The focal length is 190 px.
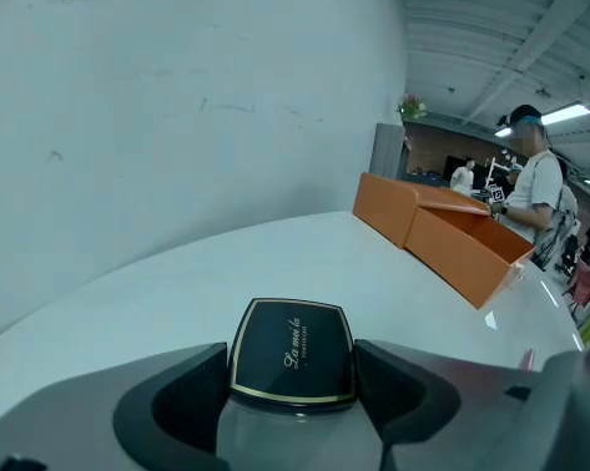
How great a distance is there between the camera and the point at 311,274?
0.567 feet

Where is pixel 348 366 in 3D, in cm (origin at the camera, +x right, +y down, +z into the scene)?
(3.0, 7.2, 8.8)

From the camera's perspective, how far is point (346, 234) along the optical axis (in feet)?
0.87

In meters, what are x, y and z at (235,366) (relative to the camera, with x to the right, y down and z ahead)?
(-0.031, 0.068, 0.082)

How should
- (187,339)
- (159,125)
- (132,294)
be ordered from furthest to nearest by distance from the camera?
(159,125) → (132,294) → (187,339)

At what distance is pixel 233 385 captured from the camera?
0.243ft

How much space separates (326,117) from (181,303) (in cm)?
47.3

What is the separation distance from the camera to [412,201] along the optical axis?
8.87 inches

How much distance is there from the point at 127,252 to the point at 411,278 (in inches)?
11.90

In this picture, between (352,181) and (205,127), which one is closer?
(205,127)

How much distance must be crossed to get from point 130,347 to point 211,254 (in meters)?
0.11

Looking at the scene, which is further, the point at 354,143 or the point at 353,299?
the point at 354,143

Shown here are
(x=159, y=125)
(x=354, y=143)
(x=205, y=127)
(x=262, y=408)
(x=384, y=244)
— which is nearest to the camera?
(x=262, y=408)

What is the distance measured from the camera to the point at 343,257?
207 mm

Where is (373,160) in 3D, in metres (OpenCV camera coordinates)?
(0.389, -0.379, 0.877)

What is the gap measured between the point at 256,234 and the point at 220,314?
0.13 m

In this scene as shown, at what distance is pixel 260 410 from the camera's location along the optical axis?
73 mm

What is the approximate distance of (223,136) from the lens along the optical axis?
0.22 meters

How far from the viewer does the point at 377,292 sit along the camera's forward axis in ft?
0.52

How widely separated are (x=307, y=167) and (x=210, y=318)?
1.226 feet

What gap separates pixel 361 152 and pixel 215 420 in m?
0.84

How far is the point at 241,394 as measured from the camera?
7.1 cm

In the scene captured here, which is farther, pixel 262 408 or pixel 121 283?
pixel 121 283
